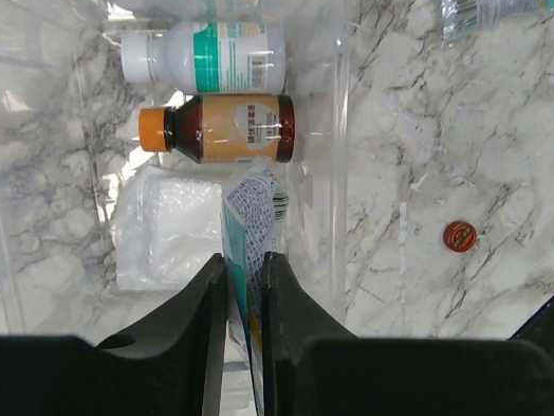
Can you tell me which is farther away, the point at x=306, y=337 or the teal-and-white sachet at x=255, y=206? The teal-and-white sachet at x=255, y=206.
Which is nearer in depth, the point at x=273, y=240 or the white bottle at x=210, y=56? The point at x=273, y=240.
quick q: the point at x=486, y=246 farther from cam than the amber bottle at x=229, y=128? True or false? True.
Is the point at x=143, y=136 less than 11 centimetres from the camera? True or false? False.
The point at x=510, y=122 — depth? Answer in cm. Around 33.0 centimetres.
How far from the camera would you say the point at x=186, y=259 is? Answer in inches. Around 11.8 inches.
